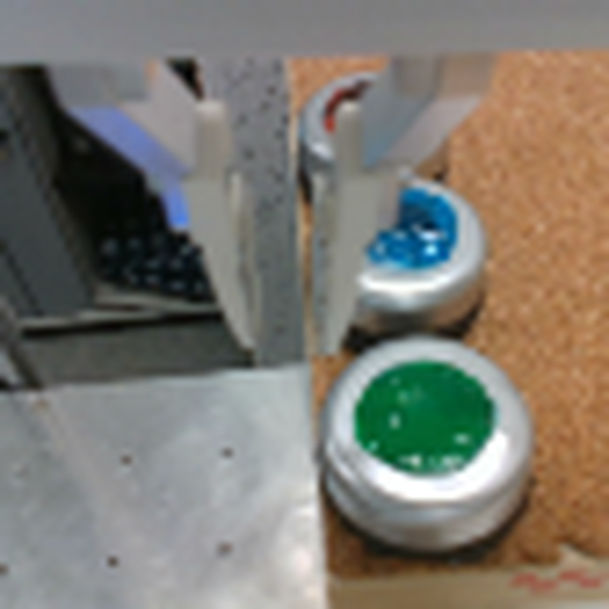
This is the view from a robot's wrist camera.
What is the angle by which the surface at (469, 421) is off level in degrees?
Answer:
9
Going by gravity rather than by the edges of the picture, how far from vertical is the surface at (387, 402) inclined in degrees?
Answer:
77
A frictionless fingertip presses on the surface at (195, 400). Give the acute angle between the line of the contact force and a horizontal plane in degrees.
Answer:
90
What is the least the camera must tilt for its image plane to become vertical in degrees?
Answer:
51
